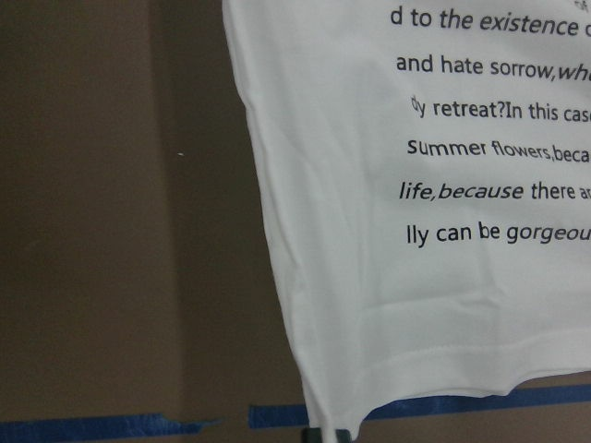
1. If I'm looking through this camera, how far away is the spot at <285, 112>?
7.0 in
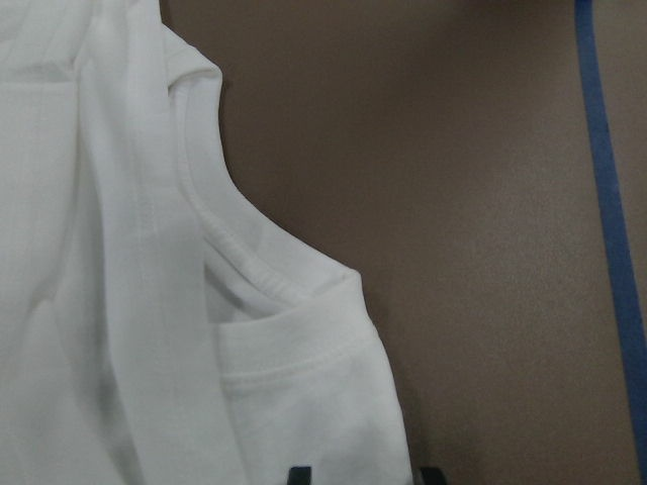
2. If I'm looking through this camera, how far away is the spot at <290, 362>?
6.8 in
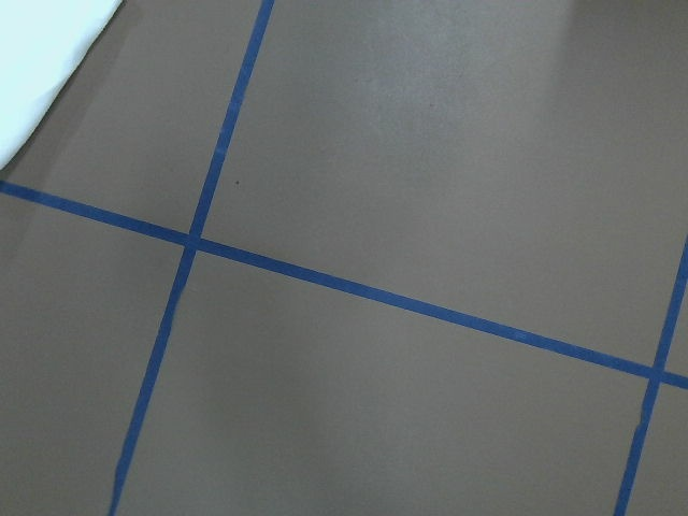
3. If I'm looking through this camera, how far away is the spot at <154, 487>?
15.6 in
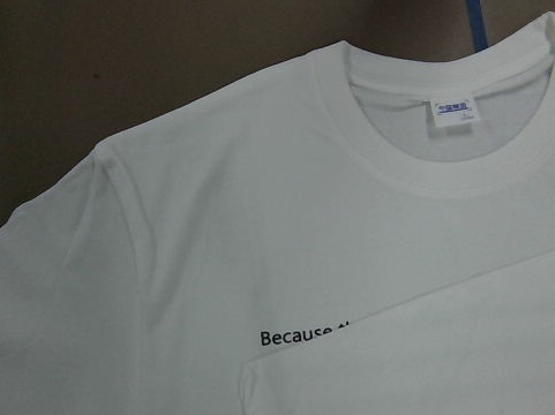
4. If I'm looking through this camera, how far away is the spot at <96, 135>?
14.8 in
